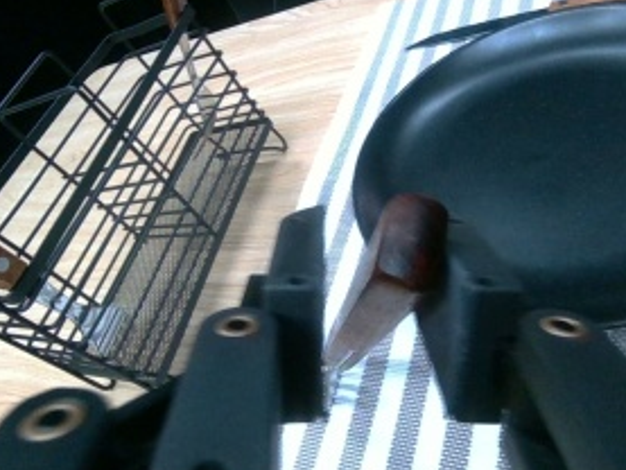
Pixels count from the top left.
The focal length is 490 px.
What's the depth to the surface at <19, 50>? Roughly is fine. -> 105 cm
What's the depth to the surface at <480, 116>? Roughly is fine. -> 29 cm
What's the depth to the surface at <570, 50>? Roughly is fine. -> 29 cm
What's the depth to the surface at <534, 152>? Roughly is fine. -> 26 cm
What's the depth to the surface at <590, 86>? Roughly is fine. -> 27 cm
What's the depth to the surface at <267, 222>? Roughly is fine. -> 35 cm
